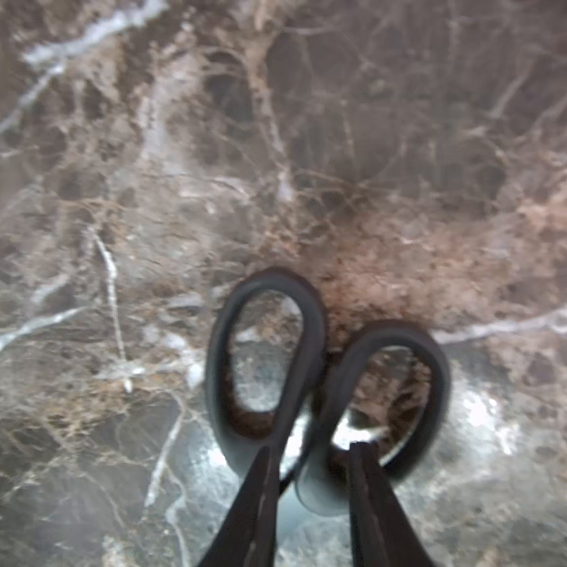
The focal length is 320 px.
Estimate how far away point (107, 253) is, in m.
0.104
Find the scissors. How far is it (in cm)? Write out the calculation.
Position in the image: (322, 487)
Endpoints: (208, 416), (439, 423)
Apparent span = √((439 − 208)² + (423 − 416)²) = 231 px
Real span ≈ 7.6 cm
Depth = focal length × real span ÷ apparent span = 320 × 7.6 ÷ 231 = 10.5 cm
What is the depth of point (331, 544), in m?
0.118
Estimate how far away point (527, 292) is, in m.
0.090
